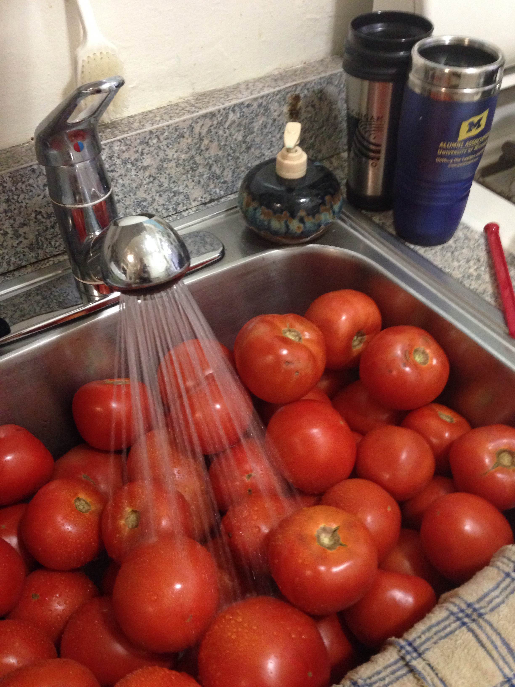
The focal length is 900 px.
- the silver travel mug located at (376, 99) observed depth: 80.7 centimetres.
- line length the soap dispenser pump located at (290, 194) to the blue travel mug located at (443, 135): 14.2 centimetres.
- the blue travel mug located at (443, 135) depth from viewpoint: 75.2 centimetres.
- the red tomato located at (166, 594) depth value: 62.0 centimetres.
